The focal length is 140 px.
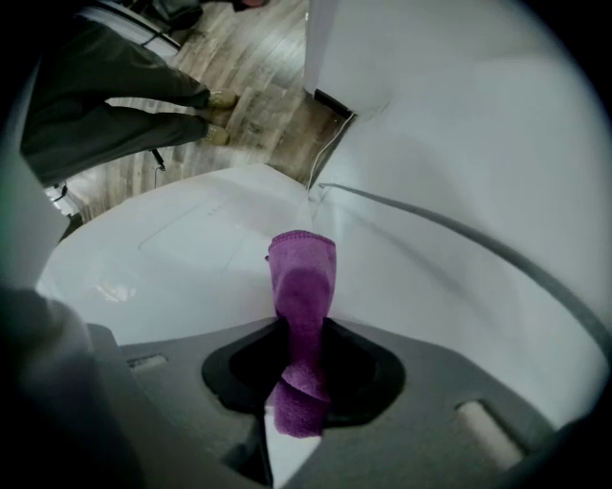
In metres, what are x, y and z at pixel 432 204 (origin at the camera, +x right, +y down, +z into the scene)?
(0.103, -0.031, 0.094)

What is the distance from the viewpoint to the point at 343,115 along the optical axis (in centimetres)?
56.2

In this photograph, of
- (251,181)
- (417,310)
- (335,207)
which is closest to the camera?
(417,310)

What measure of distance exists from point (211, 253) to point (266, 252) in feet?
0.222

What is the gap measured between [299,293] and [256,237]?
12.9cm

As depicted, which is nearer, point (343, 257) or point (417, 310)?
point (417, 310)

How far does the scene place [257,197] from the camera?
0.309 meters

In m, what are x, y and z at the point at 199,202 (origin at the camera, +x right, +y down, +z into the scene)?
(-0.160, -0.059, 0.182)

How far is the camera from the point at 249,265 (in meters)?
0.152

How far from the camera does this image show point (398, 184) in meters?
0.141

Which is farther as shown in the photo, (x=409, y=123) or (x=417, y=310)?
(x=409, y=123)

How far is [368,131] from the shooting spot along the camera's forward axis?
0.301m

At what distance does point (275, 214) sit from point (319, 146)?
60.1 centimetres

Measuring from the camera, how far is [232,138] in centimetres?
62.2

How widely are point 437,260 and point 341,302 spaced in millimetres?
93

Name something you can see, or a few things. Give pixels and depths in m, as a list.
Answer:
- cloth (301, 276): 0.098 m

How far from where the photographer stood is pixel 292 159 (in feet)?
2.307

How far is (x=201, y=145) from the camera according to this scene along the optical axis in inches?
24.16
